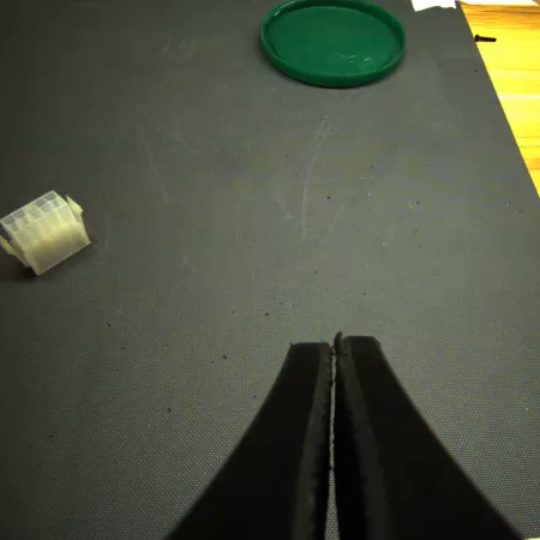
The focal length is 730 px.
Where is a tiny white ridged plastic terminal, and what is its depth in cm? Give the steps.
Position in the image: (43, 232)
Opposite edges: (9, 254), (82, 209)
Size in pixels = √((82 − 9)² + (254 − 209)²) = 86 px
Actual size ≈ 3.6 cm
Distance from the camera = focal length × actual size ÷ size in pixels = 730 × 3.6 ÷ 86 = 30.6 cm
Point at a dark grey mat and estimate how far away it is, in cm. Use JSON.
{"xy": [245, 239], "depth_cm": 33.7}
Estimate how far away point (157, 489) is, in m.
0.258
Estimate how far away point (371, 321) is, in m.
0.316
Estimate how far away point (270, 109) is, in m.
0.392
